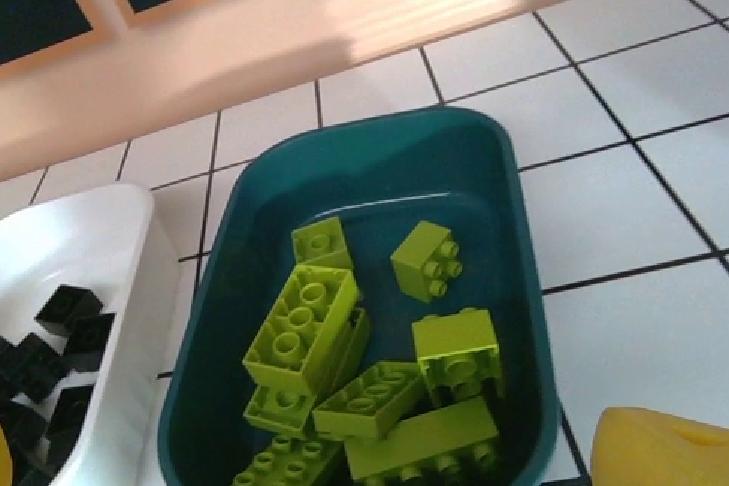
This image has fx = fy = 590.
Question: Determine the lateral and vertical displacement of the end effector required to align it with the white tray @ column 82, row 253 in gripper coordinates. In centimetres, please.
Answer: Left by 15.4 centimetres, then down by 14.2 centimetres.

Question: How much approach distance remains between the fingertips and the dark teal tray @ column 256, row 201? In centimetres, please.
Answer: 27.8 centimetres.

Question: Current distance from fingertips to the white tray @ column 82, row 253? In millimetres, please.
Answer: 383 millimetres.

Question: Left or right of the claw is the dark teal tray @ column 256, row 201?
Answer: Left.

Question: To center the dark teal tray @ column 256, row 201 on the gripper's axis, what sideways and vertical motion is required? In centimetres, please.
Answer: Left by 2.0 centimetres, then down by 8.0 centimetres.

